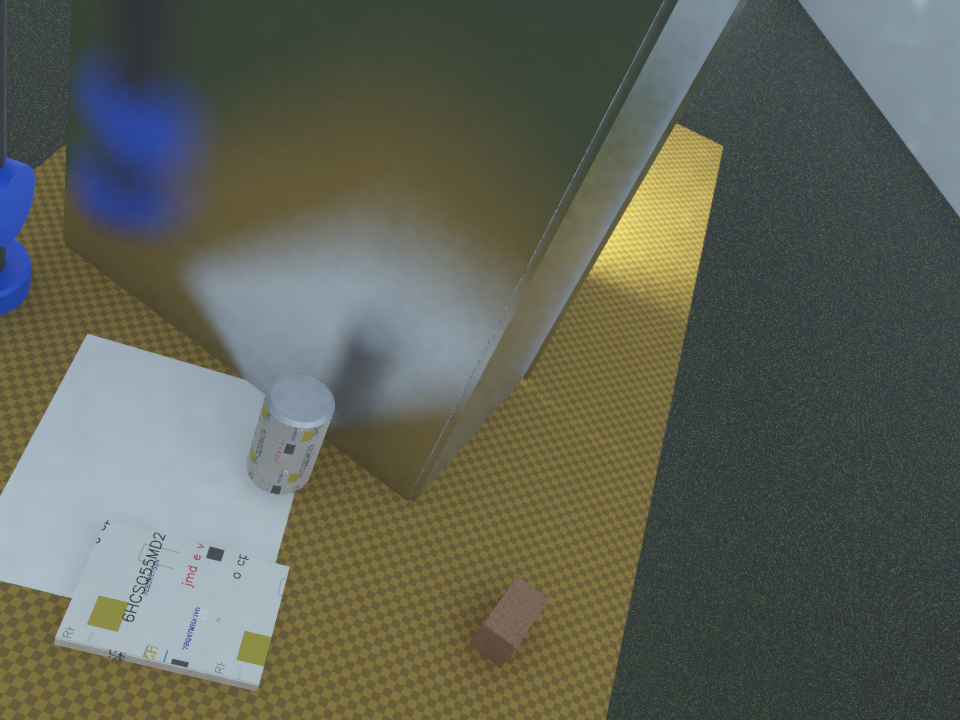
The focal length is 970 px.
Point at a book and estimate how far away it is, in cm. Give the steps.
Location: (175, 606)
Edge pixels: (79, 581), (272, 631)
Size in the image = √((272 − 79)² + (631 − 581)²) = 199 px
Actual size ≈ 17.3 cm
Depth = focal length × actual size ÷ size in the image = 970 × 17.3 ÷ 199 = 84.3 cm
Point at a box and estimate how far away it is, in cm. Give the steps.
Location: (508, 622)
Edge pixels: (485, 656), (532, 588)
Size in the image = √((532 − 485)² + (656 − 588)²) = 83 px
Actual size ≈ 7.9 cm
Depth = focal length × actual size ÷ size in the image = 970 × 7.9 ÷ 83 = 92.3 cm
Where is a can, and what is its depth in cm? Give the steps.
Location: (289, 433)
Edge pixels: (257, 423), (321, 444)
Size in the image = √((321 − 257)² + (444 − 423)²) = 67 px
Actual size ≈ 6.3 cm
Depth = focal length × actual size ÷ size in the image = 970 × 6.3 ÷ 67 = 91.2 cm
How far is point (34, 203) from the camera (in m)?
1.126
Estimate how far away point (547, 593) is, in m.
1.013
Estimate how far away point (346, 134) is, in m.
0.805
